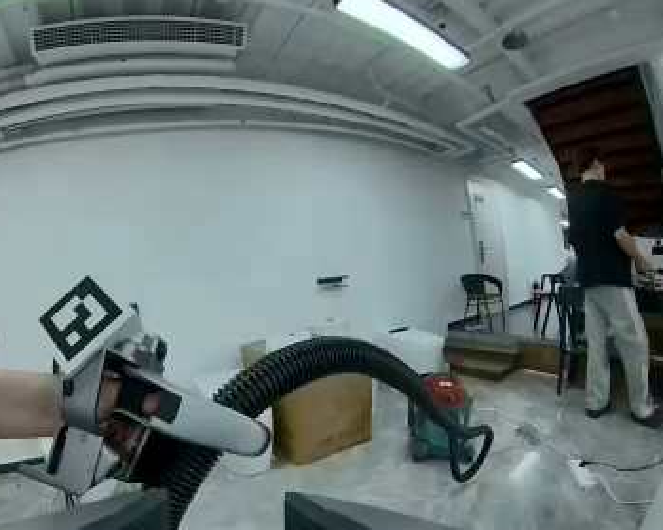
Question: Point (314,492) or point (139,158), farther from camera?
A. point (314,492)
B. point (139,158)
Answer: B

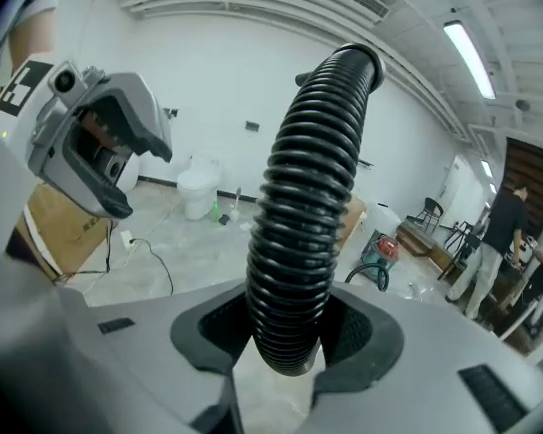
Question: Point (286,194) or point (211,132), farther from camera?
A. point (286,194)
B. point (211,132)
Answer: B

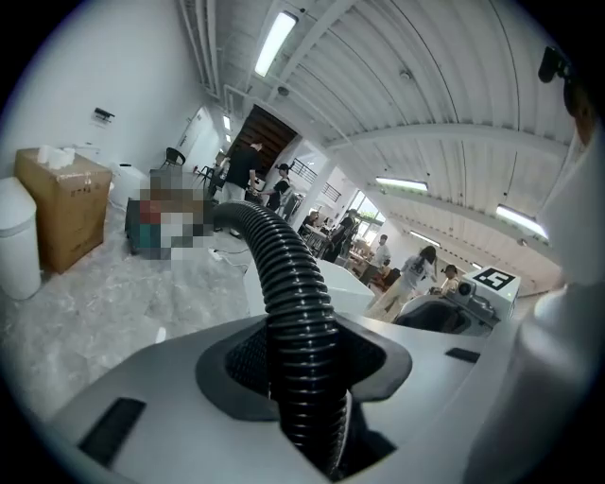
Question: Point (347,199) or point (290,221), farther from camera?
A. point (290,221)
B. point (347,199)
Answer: B

